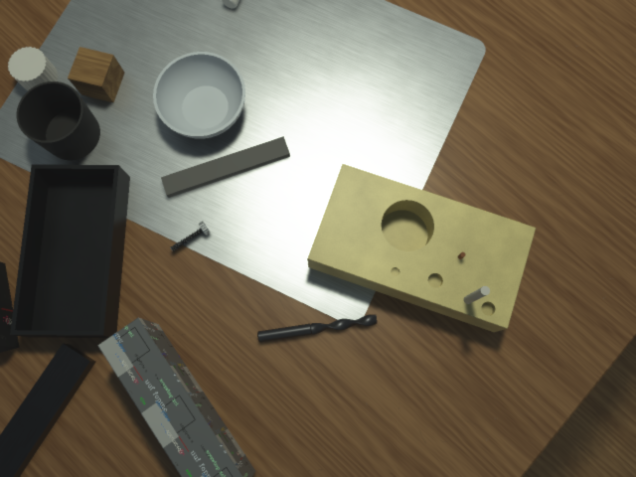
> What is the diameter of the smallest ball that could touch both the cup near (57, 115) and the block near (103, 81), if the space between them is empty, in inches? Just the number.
0.5
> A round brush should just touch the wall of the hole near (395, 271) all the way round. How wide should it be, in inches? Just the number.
0.3
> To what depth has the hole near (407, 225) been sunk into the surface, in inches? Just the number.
1.4
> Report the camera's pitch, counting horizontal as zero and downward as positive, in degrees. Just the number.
77
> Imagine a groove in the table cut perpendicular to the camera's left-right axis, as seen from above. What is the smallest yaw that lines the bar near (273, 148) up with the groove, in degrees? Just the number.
71
